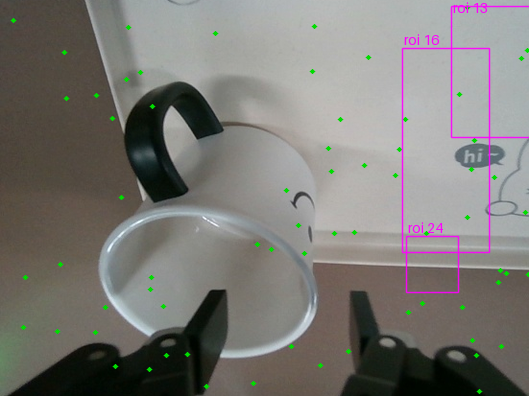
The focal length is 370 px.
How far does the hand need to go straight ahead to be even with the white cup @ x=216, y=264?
5.1 cm

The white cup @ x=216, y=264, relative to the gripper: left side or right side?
Left

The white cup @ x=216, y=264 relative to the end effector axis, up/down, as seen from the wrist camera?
Up 1.0 cm

